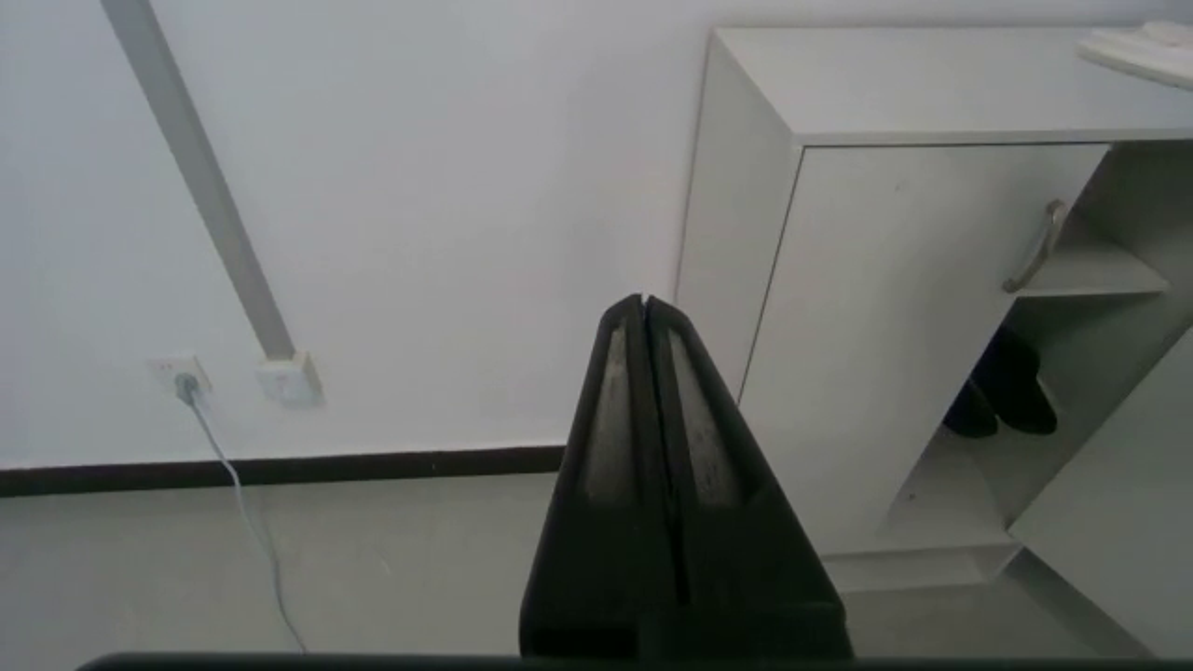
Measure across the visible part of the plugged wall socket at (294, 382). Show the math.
Real span ~ 8.4 cm
Opposite edges: (264, 390), (318, 376)
Span in the image = sqrt((318 - 264)**2 + (390 - 376)**2) = 56 px
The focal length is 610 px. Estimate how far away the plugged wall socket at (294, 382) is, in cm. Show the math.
Depth = focal length * real span / span in the image = 610 * 8.4 / 56 = 91.5 cm
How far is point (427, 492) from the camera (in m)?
1.127
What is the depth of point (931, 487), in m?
1.010
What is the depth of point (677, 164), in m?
0.774
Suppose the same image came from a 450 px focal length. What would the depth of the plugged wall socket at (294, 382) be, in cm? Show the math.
Depth = focal length * real span / span in the image = 450 * 8.4 / 56 = 67.5 cm
